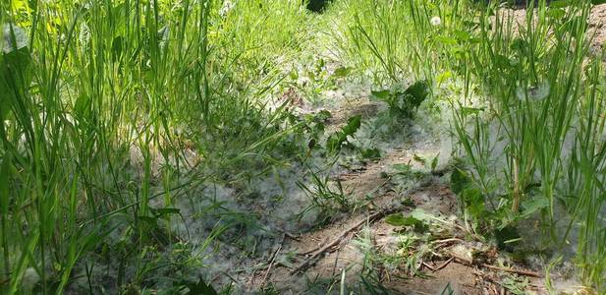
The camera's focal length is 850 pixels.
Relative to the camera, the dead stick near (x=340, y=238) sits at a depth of 1580 millimetres.
